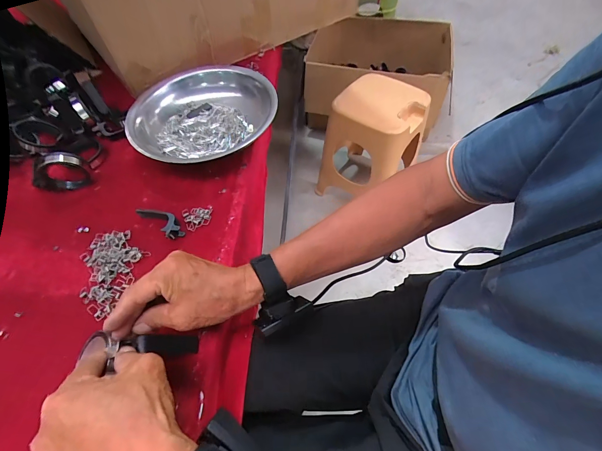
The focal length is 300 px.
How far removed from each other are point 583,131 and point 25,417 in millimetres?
596

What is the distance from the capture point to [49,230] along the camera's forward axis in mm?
463

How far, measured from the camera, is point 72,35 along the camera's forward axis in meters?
0.63

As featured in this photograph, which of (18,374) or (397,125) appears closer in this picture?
(18,374)

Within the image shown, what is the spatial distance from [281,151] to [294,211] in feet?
0.86

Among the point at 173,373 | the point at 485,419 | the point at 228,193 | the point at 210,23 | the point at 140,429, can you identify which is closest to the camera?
the point at 140,429

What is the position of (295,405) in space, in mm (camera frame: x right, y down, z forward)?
(-7, 244, 403)

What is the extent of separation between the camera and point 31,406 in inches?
13.42

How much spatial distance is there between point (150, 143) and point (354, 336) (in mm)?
447

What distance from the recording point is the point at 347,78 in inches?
40.30

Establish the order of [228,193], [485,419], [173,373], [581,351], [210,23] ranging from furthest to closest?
[210,23]
[228,193]
[173,373]
[485,419]
[581,351]

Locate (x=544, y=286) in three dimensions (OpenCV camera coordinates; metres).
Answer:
(0.184, 0.046, 0.225)

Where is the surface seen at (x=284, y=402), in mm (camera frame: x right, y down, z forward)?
(-22, 237, 398)

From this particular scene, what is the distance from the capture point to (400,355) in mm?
406

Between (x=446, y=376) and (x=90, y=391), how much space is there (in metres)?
0.34

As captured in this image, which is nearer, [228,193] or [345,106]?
[228,193]

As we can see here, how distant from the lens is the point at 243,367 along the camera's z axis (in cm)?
36.5

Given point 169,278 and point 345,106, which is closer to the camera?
point 169,278

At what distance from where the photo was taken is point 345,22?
0.80 meters

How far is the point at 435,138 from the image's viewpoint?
1.24 meters

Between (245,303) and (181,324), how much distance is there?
2.57 inches

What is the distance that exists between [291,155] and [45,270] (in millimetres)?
907

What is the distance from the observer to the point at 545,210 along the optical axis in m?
0.24
